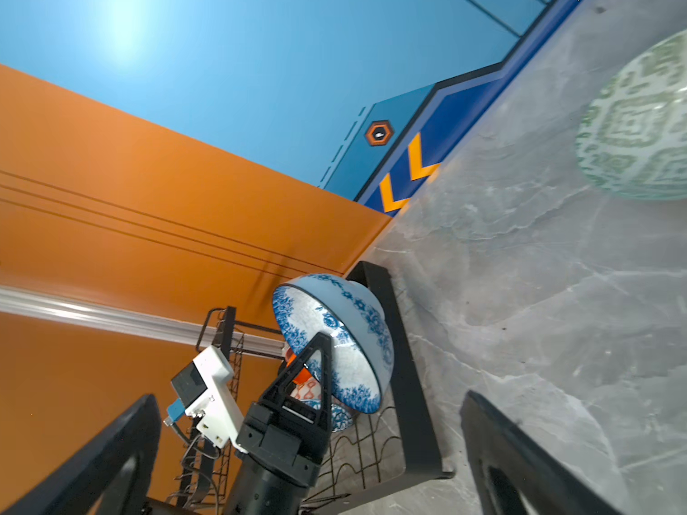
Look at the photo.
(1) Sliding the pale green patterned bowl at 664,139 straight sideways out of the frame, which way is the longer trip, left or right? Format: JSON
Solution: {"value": "left"}
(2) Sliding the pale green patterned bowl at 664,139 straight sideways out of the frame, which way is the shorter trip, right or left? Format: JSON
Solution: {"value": "right"}
